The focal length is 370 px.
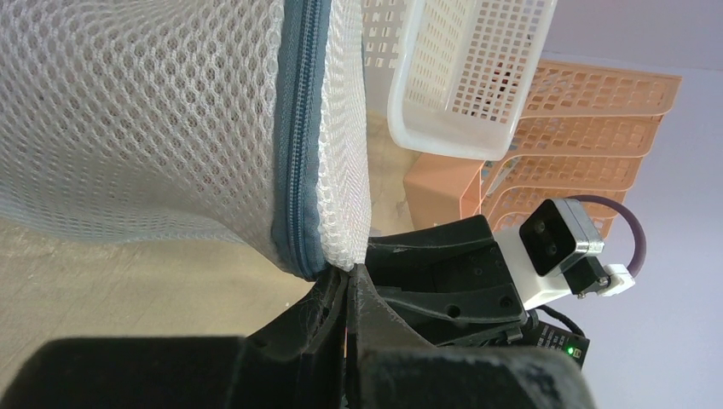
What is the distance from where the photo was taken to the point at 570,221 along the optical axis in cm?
22.8

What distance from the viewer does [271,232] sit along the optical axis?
0.117m

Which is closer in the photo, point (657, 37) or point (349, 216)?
point (349, 216)

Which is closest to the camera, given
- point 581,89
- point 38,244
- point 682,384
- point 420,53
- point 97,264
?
point 38,244

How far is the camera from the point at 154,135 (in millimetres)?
107

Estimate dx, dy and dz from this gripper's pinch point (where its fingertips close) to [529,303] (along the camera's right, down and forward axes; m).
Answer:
(0.114, 0.039, 0.093)

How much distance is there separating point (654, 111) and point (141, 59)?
0.678 meters

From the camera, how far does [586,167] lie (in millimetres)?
653

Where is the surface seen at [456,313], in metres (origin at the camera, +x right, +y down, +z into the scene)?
(0.053, 0.062, 0.217)

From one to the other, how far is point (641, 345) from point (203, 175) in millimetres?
873

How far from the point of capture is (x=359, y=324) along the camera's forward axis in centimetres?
8.3

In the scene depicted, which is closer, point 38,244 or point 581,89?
point 38,244

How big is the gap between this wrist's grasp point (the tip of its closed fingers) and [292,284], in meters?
0.262

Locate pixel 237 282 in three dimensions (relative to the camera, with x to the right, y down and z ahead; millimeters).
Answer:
(-115, 66, 326)

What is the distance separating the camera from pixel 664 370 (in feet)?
2.231

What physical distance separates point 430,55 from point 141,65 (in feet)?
1.357

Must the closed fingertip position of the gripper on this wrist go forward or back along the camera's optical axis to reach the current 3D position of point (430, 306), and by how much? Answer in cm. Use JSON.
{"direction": "forward", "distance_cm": 6.5}

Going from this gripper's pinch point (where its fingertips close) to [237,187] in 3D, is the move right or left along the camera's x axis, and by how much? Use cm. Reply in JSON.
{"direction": "left", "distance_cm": 3.2}

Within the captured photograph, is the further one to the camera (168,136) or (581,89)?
(581,89)

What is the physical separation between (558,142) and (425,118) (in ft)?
0.880

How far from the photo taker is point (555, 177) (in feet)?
2.152

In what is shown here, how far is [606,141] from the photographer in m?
0.594

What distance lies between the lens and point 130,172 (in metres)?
0.118

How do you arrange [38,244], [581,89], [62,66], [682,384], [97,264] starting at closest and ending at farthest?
[62,66] < [38,244] < [97,264] < [581,89] < [682,384]

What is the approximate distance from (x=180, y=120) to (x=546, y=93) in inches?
23.00

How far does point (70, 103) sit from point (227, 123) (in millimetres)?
46

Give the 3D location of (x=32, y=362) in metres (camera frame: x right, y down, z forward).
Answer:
(-0.029, 0.014, 0.032)
